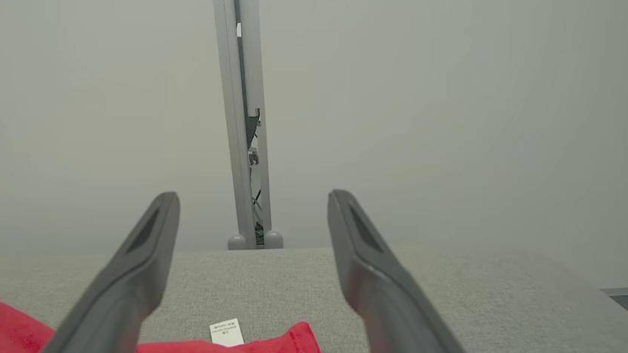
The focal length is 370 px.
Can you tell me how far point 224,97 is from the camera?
665 millimetres

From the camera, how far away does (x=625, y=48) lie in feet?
2.291

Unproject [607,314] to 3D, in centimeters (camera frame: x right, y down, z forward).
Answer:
(26.3, 12.5, 37.7)

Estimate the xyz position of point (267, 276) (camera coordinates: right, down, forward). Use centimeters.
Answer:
(-5.2, 11.1, 40.8)

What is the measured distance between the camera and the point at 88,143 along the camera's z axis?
0.653 m

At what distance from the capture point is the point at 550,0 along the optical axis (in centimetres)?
66.4

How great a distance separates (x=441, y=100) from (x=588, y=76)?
24.7cm

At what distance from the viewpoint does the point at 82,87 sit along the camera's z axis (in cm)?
61.9

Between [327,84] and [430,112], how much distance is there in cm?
19.3

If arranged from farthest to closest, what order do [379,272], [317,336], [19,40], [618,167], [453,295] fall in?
1. [618,167]
2. [19,40]
3. [453,295]
4. [317,336]
5. [379,272]

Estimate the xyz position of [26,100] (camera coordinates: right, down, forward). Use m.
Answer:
(-0.541, -0.144, 0.611)

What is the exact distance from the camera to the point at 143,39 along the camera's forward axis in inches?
24.02

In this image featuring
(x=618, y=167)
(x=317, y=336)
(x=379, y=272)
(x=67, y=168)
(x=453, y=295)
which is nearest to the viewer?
(x=379, y=272)

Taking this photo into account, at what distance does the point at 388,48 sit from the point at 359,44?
0.167 ft

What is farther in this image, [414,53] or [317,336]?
[414,53]

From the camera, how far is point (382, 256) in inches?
3.31

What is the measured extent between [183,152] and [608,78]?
766mm

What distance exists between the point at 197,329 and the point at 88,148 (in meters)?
0.514

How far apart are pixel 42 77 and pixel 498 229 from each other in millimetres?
921

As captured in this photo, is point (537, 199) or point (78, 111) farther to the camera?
point (537, 199)

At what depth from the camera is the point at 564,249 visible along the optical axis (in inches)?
32.11

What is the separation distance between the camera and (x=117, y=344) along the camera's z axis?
0.062 m
